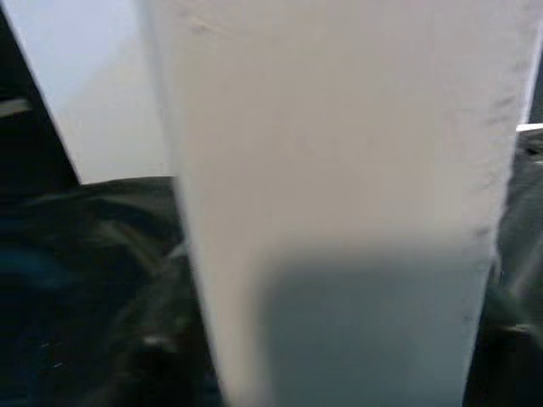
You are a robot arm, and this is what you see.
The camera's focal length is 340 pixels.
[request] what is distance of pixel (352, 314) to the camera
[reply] 60 millimeters.
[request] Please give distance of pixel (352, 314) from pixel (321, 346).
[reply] 8 millimeters.
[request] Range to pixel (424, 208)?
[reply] 56 millimeters.
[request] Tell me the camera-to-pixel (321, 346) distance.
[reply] 61 millimeters.
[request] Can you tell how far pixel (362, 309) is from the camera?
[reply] 59 millimeters.
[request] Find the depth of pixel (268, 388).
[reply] 66 millimeters.
